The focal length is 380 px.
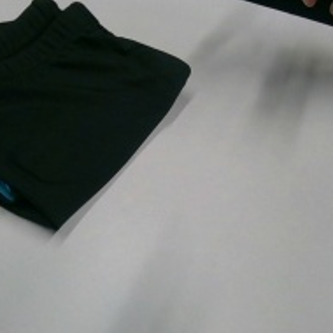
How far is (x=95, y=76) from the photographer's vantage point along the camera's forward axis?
32.0cm

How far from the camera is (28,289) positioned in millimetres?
198

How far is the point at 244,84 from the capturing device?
39.0 cm

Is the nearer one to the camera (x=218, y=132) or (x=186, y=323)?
(x=186, y=323)

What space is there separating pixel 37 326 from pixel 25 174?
90 mm

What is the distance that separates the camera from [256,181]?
0.958ft

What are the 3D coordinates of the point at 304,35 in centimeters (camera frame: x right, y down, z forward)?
(18.1, -17.3, 50.6)

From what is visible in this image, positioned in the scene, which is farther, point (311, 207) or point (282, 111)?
point (282, 111)

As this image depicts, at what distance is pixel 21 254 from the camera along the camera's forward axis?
21.1 cm

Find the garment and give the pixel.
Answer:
(35, 104)

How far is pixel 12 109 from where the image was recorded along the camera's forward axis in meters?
0.27

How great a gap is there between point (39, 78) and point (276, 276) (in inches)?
8.97

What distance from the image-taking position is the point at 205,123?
0.33m

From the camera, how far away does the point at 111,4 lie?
1.567ft

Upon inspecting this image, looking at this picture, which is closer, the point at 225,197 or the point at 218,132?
the point at 225,197

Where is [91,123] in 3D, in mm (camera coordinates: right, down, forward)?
(-57, -33, 285)

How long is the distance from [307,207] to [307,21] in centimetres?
36.3
